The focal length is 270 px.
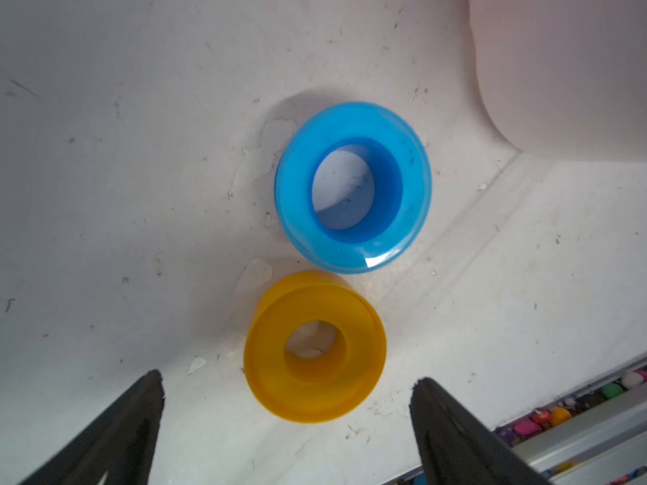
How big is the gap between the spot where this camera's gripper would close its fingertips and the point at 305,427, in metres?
0.051

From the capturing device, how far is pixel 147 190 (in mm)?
100

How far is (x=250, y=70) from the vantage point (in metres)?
0.100

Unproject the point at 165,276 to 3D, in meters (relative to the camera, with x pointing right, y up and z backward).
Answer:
(-0.066, -0.013, -0.107)

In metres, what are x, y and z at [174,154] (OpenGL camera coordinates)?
(-0.058, 0.032, -0.100)

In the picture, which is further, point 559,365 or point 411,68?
point 559,365

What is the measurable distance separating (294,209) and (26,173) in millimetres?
101

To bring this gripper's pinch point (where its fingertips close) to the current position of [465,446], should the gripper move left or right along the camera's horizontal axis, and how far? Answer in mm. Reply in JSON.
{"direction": "right", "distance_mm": 45}

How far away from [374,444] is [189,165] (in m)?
0.153

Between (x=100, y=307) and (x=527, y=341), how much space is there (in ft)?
0.658

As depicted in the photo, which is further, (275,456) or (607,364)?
(607,364)

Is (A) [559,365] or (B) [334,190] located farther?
(A) [559,365]

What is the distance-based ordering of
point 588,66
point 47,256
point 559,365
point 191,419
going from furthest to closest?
point 559,365
point 191,419
point 47,256
point 588,66

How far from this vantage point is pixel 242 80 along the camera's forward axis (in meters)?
0.100

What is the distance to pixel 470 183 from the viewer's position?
12.7 cm

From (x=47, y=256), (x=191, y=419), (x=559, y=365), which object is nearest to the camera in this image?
(x=47, y=256)

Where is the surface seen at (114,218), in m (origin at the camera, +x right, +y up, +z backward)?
(-0.082, 0.009, -0.099)

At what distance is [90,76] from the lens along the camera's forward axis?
0.089 metres

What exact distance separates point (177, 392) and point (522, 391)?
0.174 metres

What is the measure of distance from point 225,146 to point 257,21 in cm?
4.4

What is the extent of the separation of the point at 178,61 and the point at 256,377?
116 millimetres

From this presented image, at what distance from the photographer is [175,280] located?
0.355 feet

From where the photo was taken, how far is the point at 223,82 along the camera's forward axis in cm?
9.9

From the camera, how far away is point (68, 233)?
3.81 inches

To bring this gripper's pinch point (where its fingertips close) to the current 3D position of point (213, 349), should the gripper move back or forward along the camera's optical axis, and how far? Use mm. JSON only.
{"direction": "forward", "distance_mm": 22}

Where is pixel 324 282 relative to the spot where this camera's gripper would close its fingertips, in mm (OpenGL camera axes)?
(9, 35, -9)

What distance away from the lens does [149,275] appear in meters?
0.106
